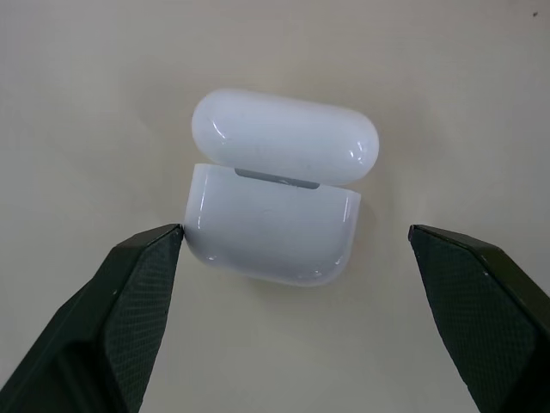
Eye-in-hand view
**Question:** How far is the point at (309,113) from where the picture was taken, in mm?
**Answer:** About 84 millimeters.

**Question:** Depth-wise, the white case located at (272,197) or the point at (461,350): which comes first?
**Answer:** The point at (461,350).

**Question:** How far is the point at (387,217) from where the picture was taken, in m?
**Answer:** About 0.109 meters.

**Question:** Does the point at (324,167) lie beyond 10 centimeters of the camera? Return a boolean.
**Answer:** False

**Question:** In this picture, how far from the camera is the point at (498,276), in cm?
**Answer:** About 6.5 centimeters.

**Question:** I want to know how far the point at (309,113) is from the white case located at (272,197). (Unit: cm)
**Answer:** About 2.5 centimeters.

